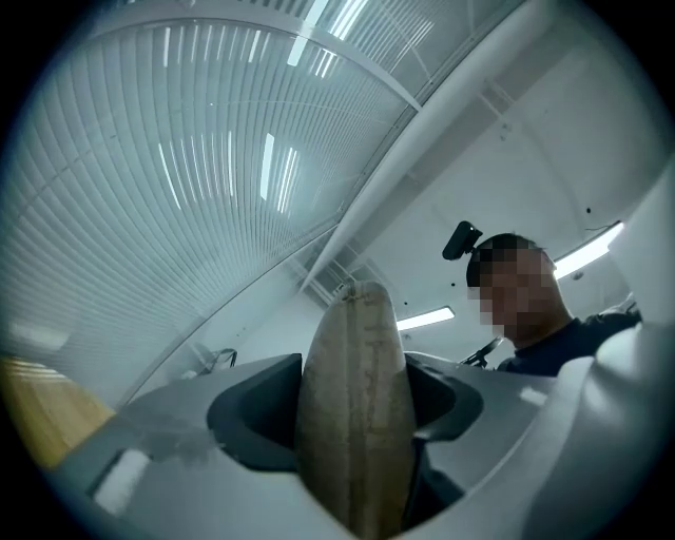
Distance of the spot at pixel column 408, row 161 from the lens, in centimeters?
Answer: 138.2 centimeters
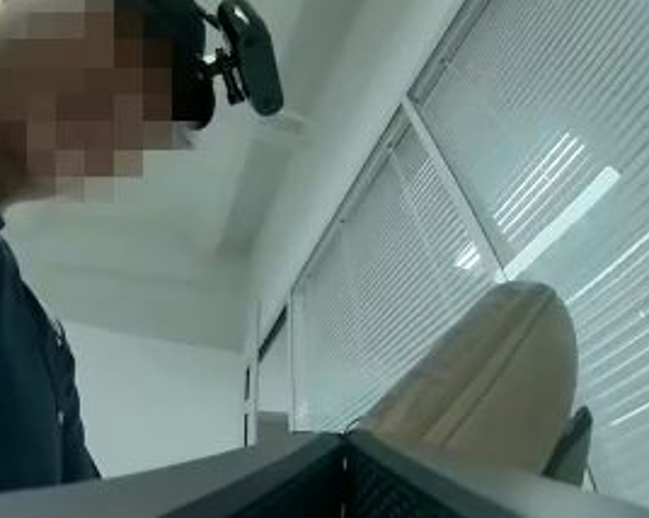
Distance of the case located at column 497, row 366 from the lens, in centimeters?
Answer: 12.5 centimeters
